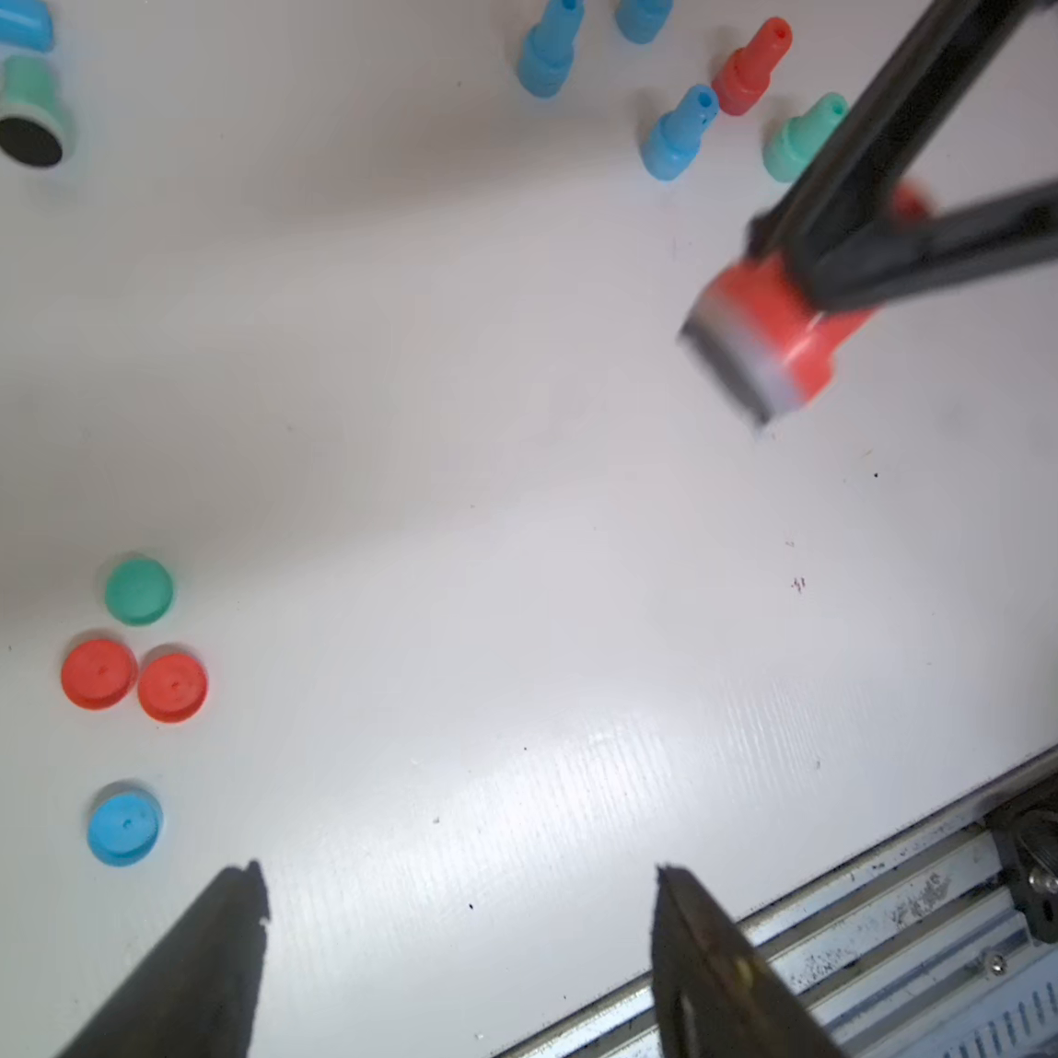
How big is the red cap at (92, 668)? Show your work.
Actual span ≈ 2.7 cm
Edge pixels: (73, 649), (122, 698)
Span in the image = √((122 − 73)² + (698 − 649)²) = 69 px
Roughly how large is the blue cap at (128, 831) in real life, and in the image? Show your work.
Actual span ≈ 2.7 cm
Edge pixels: (100, 803), (149, 852)
Span in the image = √((149 − 100)² + (852 − 803)²) = 69 px
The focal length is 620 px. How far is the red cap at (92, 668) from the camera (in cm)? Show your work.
Distance from the camera = focal length × actual span ÷ span in the image = 620 × 2.7 ÷ 69 = 24.3 cm
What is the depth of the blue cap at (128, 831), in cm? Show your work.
Distance from the camera = focal length × actual span ÷ span in the image = 620 × 2.7 ÷ 69 = 24.3 cm
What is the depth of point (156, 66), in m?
0.275
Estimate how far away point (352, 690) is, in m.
0.273
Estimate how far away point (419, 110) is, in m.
0.300
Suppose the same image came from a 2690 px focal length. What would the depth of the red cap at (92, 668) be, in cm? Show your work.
Distance from the camera = focal length × actual span ÷ span in the image = 2690 × 2.7 ÷ 69 = 105.3 cm
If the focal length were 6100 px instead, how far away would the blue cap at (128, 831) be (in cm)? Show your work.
Distance from the camera = focal length × actual span ÷ span in the image = 6100 × 2.7 ÷ 69 = 238.7 cm
